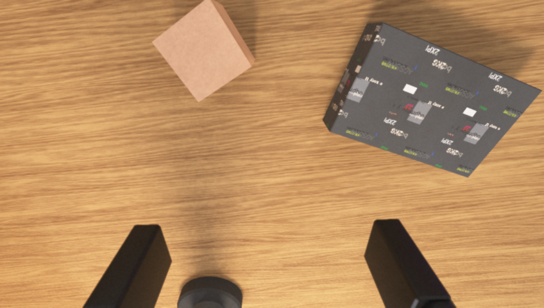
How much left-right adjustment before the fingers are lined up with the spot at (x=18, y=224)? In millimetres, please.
Roughly 295 mm left for the spot at (x=18, y=224).
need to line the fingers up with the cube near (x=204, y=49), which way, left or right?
Should be left.
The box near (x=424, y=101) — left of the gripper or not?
no
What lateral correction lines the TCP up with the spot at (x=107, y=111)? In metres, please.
Close to 0.147 m left.
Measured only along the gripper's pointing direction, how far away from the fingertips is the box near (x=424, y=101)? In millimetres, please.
Looks like 121 mm.
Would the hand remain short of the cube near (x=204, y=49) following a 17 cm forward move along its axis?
no
